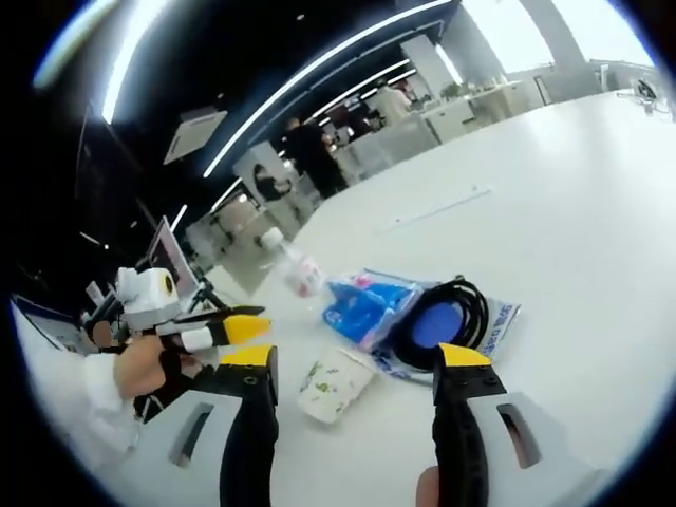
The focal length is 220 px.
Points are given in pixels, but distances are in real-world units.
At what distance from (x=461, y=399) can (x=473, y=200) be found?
0.430 meters

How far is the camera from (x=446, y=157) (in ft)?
2.327

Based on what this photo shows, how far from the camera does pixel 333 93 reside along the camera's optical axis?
453.9 cm

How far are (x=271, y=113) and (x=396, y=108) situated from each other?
11.006 feet

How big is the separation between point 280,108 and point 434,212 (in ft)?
17.582

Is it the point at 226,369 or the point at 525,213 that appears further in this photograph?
the point at 525,213

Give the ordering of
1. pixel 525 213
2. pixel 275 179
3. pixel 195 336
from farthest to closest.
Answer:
pixel 275 179 → pixel 525 213 → pixel 195 336

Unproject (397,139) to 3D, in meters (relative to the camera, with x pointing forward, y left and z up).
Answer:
(1.124, -0.260, 0.593)

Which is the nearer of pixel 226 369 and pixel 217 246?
pixel 226 369

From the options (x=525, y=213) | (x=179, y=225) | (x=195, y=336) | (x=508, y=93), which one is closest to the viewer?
(x=195, y=336)

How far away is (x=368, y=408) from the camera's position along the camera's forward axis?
0.654 feet

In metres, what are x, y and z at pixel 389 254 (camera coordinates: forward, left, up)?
(0.436, -0.075, -0.014)

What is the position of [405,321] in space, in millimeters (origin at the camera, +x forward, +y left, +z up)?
(246, -63, -88)

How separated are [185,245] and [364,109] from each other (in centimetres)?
459.9

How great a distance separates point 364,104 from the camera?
2.934m

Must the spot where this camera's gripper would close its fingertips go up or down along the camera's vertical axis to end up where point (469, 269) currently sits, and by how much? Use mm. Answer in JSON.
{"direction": "up", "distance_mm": 23}

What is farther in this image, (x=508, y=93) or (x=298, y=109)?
(x=298, y=109)

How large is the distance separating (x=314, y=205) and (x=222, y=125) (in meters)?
2.446

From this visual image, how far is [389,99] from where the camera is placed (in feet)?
7.382

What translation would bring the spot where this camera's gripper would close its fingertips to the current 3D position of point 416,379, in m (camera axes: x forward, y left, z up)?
(0.067, -0.057, -0.083)

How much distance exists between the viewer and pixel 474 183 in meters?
0.455

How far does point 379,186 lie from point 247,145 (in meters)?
4.708

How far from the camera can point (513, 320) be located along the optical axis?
0.165m

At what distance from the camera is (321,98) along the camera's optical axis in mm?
4566

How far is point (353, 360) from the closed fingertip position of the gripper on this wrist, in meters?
0.097

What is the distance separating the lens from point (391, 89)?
2200 millimetres

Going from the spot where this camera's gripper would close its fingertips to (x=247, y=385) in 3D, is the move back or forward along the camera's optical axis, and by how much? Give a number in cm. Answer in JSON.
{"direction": "back", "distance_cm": 6.4}
